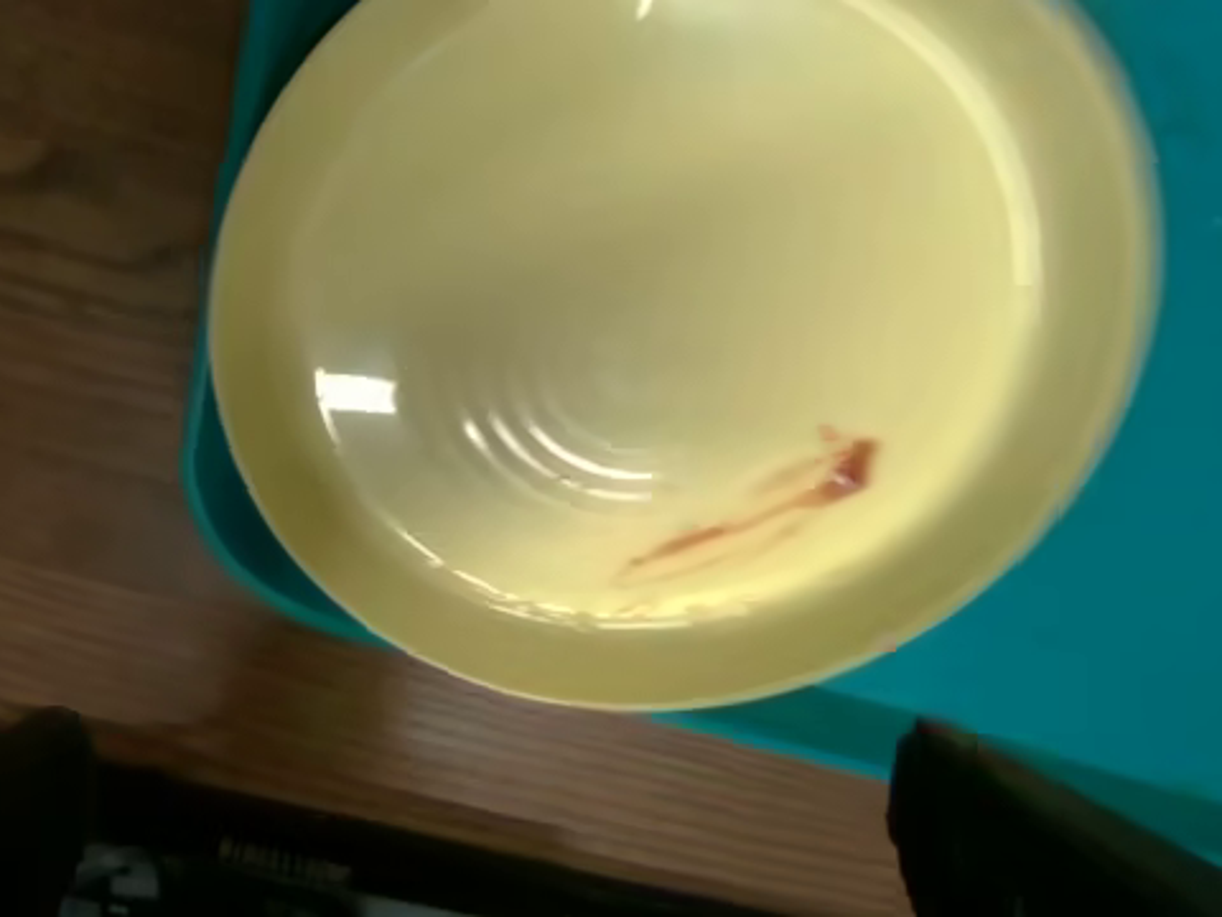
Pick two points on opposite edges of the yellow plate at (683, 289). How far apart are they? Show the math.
Actual size ~ 18.8 cm
Edge pixels: (212, 354), (1139, 354)
Size in the image = 1139 - 212 = 927 px
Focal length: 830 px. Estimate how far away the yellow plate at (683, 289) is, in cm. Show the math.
Depth = focal length * actual size / size in the image = 830 * 18.8 / 927 = 16.8 cm
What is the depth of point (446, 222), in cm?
17.1
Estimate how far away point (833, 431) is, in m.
0.192
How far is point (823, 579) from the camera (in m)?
0.210
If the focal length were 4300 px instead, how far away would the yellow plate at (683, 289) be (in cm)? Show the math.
Depth = focal length * actual size / size in the image = 4300 * 18.8 / 927 = 87.2 cm
